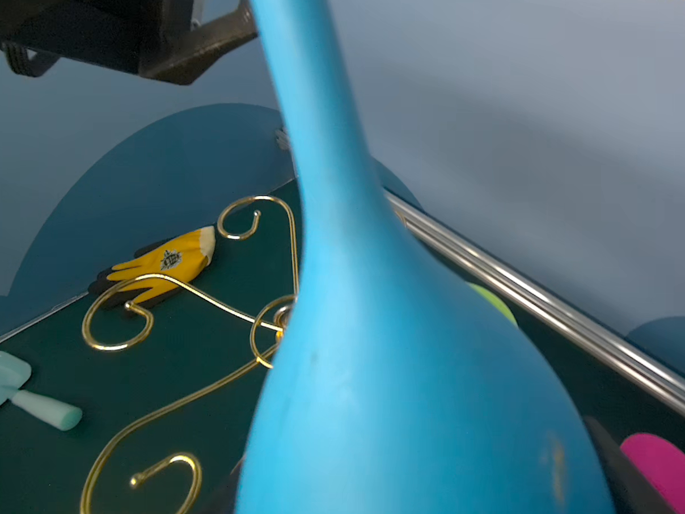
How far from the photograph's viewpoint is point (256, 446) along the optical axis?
7.2cm

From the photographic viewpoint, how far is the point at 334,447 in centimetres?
6.0

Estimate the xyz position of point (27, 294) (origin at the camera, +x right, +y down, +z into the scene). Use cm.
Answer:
(-51.3, 5.3, 78.0)

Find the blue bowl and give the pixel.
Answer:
(406, 442)

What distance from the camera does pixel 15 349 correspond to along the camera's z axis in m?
0.71

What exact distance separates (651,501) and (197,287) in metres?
0.76

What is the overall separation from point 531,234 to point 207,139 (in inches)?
25.57

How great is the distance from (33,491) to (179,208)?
46.4 cm

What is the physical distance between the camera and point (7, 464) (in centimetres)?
59.3

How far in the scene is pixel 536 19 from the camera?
0.41 m

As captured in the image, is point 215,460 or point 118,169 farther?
point 118,169

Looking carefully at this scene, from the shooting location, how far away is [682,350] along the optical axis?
18.39 inches

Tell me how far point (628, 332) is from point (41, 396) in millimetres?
840

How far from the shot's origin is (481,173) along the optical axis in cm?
58.9

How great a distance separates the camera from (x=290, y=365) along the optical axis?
70 millimetres

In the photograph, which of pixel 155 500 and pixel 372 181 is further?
pixel 155 500

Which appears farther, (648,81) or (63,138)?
(63,138)

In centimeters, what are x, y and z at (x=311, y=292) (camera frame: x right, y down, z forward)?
(-0.5, 0.5, 7.0)
